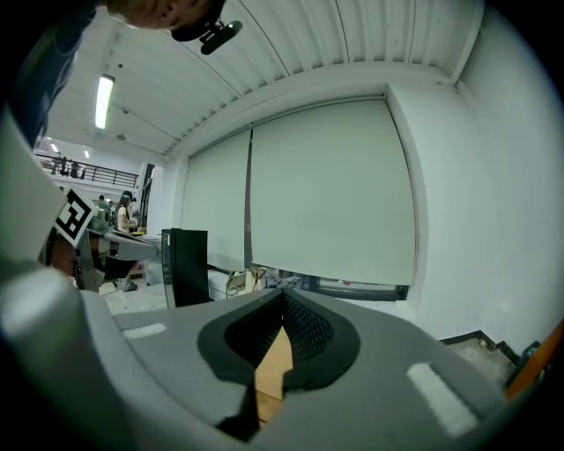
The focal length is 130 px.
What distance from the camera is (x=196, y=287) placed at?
1122 millimetres

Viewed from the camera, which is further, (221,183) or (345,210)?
(221,183)

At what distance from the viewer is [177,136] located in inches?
74.09

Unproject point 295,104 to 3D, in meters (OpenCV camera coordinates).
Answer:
(0.121, -1.363, 1.206)

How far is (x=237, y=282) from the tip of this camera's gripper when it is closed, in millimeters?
1447

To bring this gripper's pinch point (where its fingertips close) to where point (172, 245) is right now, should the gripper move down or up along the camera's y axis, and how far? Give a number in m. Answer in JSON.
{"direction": "down", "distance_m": 0.142}

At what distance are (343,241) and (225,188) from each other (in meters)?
1.599

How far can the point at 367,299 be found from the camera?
102.8 cm

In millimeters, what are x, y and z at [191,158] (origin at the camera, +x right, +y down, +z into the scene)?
(-1913, -1319, 2217)

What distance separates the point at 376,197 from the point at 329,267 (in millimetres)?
717

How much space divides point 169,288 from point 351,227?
5.890 feet

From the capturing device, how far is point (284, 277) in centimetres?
135.6

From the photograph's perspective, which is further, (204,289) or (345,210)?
(204,289)

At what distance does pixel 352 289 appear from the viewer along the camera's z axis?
118.2 cm

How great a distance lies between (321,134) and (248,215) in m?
1.183

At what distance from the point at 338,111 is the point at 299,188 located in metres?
0.940

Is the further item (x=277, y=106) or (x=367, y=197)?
(x=277, y=106)

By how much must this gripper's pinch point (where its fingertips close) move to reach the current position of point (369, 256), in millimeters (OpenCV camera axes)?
(699, 222, 849)

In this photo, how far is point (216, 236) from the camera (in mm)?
1742

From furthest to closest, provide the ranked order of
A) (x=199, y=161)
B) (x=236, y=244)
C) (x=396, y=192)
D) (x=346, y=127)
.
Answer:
(x=199, y=161)
(x=236, y=244)
(x=346, y=127)
(x=396, y=192)

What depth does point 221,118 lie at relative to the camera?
4.879ft

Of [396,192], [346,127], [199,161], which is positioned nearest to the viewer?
[396,192]

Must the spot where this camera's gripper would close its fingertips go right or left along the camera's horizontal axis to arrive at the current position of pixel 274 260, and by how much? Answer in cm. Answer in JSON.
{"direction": "left", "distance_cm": 10.4}

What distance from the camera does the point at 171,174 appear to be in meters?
2.219

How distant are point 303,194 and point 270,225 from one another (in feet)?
1.544

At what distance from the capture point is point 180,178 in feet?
7.002

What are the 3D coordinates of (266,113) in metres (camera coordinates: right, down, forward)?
(-0.230, -1.374, 1.357)
